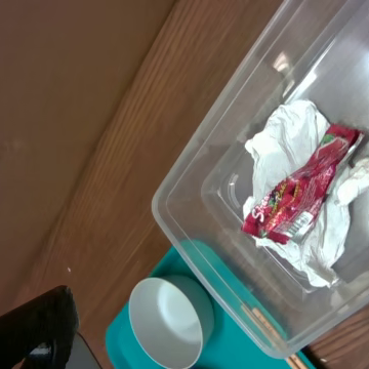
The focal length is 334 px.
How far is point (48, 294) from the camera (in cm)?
8.5
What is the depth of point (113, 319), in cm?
54.9
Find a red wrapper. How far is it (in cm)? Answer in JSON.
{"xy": [303, 184], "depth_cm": 30.6}
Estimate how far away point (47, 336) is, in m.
0.08
